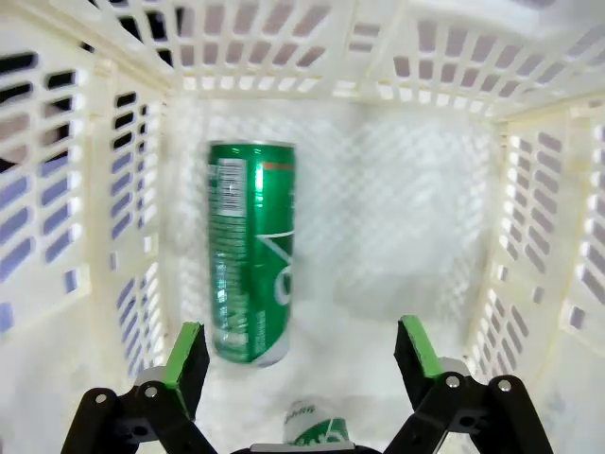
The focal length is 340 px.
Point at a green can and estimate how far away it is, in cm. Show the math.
Position in the image: (250, 250)
Endpoints: (209, 253), (291, 253)
Size in the image = 291 - 209 = 82 px
Real size ~ 4.5 cm
Depth = focal length * real size / size in the image = 340 * 4.5 / 82 = 18.7 cm
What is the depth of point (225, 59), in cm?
15.0
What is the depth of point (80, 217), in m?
0.131
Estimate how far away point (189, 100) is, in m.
0.209
